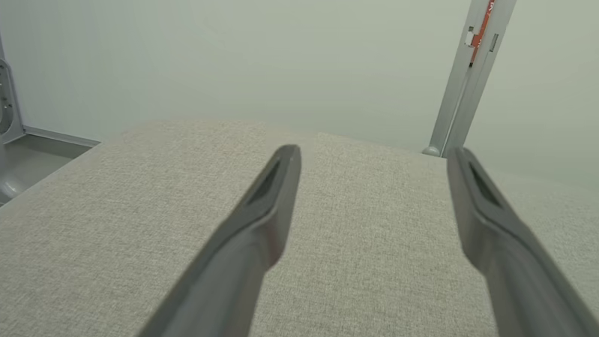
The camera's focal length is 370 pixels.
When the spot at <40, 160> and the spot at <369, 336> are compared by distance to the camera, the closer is the spot at <369, 336>.
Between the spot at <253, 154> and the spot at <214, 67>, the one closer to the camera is the spot at <253, 154>.
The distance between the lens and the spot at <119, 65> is 33.9 inches.
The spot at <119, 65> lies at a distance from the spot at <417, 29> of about 25.7 inches.
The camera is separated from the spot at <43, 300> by 10.2 inches.
